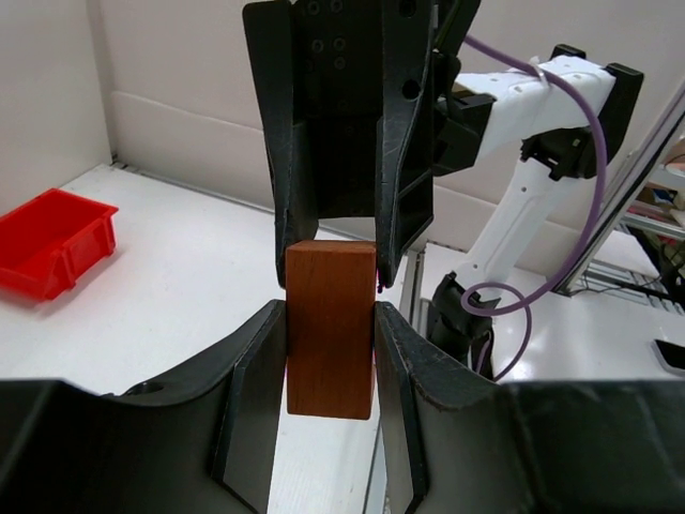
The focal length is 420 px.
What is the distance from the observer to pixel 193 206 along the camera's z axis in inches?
33.75

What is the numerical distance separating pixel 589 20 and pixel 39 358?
2.981 feet

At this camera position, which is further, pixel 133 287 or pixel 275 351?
pixel 133 287

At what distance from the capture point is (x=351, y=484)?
48.9 cm

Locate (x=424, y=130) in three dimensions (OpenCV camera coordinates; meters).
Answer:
(0.034, -0.058, 0.181)

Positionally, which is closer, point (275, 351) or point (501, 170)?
point (275, 351)

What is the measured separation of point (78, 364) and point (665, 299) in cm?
115.4

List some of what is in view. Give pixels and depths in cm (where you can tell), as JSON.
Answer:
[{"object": "block", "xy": [330, 343], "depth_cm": 14.1}, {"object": "red bin", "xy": [55, 241]}]

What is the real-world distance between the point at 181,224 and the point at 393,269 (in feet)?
2.422

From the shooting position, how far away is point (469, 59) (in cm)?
68.2

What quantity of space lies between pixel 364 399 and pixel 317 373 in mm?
18

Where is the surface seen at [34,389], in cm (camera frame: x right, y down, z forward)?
(-2.6, 1.1, 3.5)

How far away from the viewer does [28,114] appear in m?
0.699

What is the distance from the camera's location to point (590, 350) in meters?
0.757

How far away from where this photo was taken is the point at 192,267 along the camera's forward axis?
71.8 cm

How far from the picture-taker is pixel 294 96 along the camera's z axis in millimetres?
172

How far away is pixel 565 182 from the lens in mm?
477

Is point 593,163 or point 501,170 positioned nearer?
point 593,163
